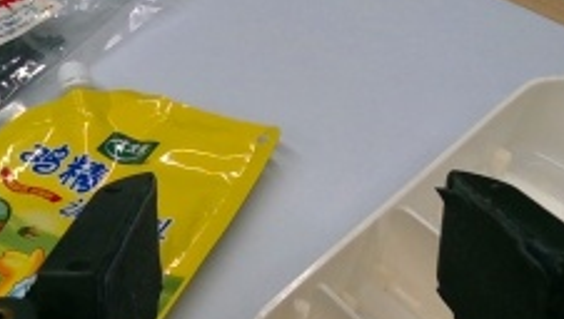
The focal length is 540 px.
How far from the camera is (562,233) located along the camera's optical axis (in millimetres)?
78

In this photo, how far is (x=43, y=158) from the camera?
0.289 metres

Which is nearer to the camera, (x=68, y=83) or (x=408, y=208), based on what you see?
(x=408, y=208)

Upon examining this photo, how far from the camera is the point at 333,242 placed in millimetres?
273

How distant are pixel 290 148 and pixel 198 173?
0.061m

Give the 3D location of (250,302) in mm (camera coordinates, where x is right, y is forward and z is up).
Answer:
(-15, 249, -66)

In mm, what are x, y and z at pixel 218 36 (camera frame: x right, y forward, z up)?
(-45, 384, 87)

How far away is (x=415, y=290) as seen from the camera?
0.794 ft

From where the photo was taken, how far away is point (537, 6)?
441mm

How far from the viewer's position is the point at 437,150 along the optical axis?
318 millimetres

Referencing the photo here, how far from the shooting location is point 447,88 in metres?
0.355

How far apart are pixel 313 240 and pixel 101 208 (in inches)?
7.78

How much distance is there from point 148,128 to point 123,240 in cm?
24.1

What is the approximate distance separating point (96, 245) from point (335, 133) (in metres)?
0.259

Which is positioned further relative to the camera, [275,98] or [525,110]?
[275,98]

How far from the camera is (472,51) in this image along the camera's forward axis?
0.380 meters

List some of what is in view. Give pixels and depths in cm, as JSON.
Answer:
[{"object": "yellow pouch", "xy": [38, 210], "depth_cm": 26.2}]
